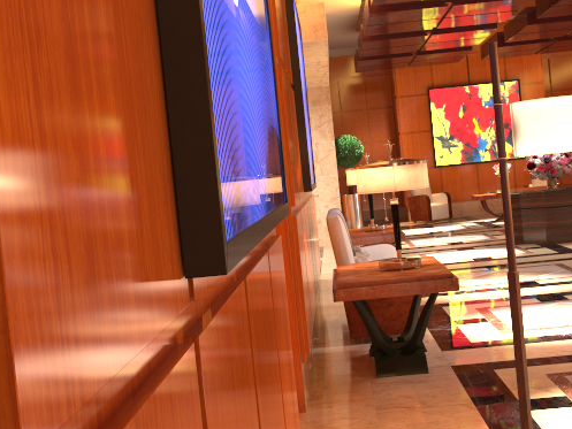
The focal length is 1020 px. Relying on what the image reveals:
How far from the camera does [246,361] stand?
2081mm

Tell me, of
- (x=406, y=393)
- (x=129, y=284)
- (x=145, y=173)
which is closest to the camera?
(x=129, y=284)

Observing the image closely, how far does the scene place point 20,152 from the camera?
0.69 meters

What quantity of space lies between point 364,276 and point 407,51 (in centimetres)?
1268

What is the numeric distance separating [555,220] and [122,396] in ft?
43.2

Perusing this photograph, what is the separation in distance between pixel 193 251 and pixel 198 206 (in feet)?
0.20

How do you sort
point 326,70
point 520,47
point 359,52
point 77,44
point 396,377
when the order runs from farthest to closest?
point 520,47
point 359,52
point 326,70
point 396,377
point 77,44

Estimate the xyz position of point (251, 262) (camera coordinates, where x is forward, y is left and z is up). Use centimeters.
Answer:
(263, 9, -12)

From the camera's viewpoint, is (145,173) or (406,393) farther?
(406,393)

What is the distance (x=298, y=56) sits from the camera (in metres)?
7.16

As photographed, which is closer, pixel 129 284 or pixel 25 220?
pixel 25 220

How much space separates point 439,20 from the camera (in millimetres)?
14864

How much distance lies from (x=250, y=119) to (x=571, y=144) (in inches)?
68.6

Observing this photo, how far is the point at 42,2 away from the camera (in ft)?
2.58

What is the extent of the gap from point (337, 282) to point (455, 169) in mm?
16645

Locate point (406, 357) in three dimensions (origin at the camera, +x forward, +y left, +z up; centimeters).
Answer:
(619, -74, -87)

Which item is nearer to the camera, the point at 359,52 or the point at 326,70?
the point at 326,70

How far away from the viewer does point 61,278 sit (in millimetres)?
767

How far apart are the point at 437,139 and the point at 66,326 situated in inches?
855

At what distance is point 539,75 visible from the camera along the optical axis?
72.4ft

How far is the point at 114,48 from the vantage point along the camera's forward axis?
105 centimetres

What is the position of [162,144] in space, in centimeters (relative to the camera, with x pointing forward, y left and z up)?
(129, 16, 9)

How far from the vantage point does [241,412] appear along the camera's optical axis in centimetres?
189
